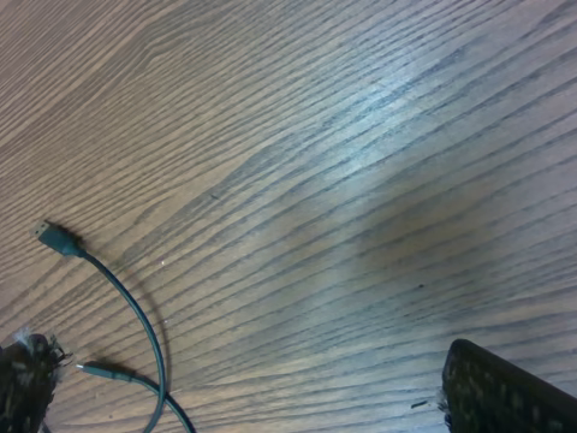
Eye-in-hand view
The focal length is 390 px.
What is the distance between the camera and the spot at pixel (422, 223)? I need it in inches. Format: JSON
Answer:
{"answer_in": 8.0}
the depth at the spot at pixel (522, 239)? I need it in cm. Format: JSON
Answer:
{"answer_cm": 19.2}
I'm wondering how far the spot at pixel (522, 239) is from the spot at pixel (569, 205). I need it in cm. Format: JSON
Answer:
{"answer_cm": 2.4}
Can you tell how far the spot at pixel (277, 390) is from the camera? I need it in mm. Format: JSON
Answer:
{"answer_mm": 235}
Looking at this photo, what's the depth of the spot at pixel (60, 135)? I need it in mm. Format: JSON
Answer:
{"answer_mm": 260}
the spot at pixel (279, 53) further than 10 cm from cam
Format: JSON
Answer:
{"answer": true}
